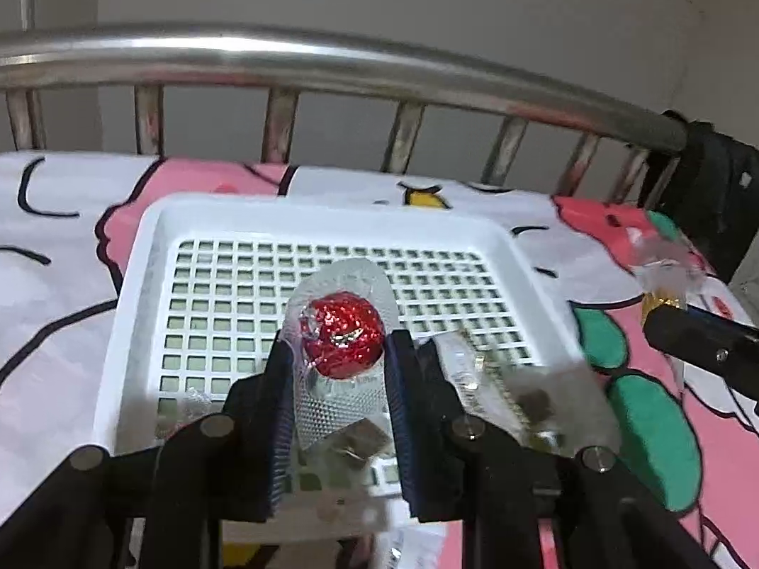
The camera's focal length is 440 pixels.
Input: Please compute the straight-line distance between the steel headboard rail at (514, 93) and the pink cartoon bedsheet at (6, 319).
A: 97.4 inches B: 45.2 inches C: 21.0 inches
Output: C
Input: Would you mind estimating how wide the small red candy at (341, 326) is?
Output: 0.9 inches
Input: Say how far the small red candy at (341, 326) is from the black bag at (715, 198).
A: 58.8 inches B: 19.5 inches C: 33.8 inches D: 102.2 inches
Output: C
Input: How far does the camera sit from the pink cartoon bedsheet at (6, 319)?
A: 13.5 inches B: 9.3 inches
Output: B
